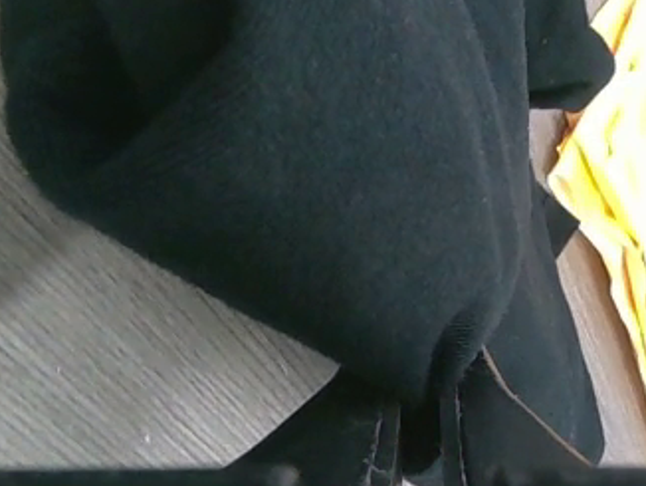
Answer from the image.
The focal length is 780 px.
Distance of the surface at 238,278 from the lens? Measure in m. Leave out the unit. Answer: 0.105
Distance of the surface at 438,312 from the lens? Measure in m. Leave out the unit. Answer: 0.111
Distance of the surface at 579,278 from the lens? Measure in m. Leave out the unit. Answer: 0.392
